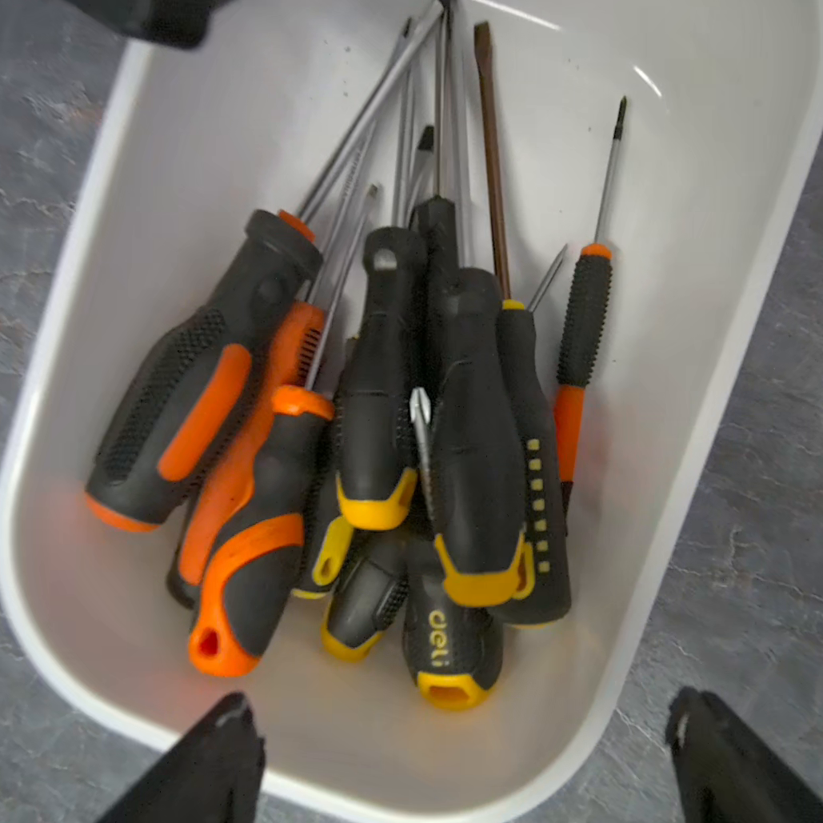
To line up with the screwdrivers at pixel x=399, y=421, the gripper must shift left.
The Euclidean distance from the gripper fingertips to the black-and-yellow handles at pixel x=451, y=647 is 69 mm.
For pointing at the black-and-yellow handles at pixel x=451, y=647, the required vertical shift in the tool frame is down.
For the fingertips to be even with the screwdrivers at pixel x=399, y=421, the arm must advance 80 mm.
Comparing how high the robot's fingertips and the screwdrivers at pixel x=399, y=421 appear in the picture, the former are lower.
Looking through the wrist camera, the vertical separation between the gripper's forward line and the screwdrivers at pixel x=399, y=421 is 18 mm up.
